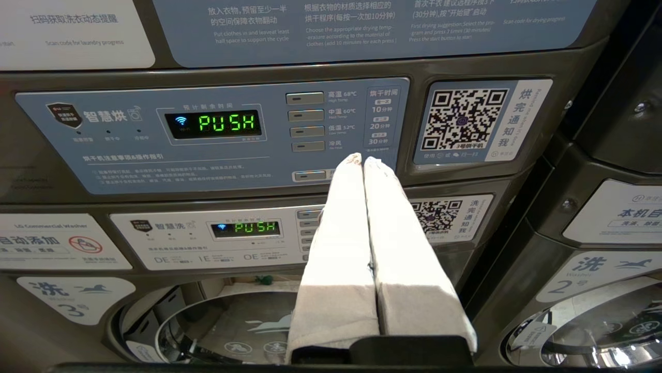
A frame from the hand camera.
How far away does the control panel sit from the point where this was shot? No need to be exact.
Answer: 27 cm
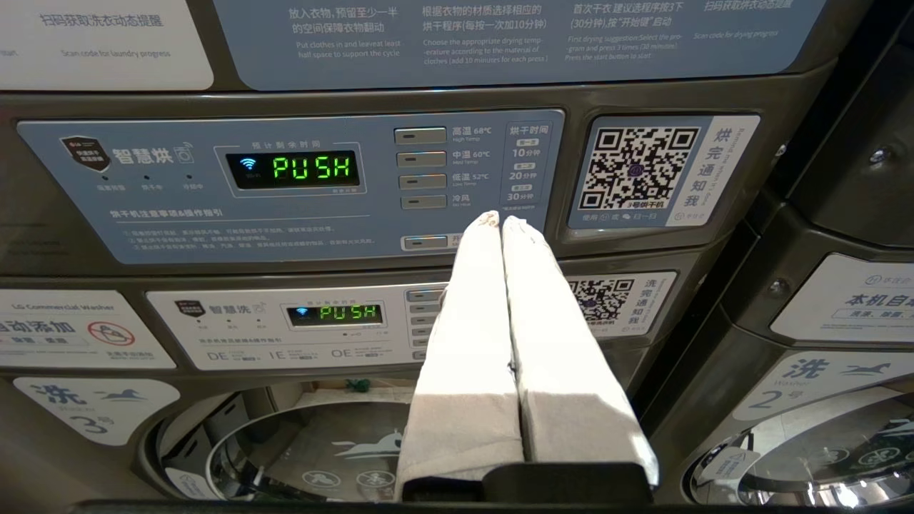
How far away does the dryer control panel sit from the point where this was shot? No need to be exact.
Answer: 27 cm
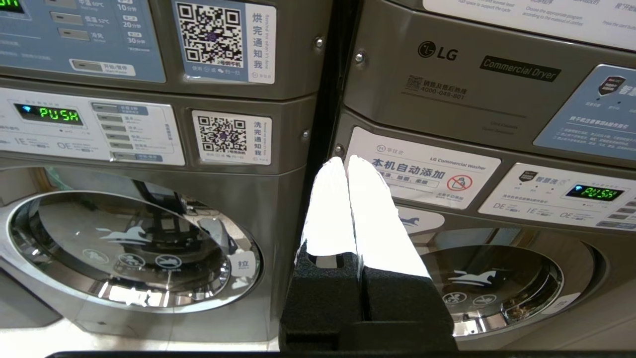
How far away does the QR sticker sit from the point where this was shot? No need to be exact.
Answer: 44 cm
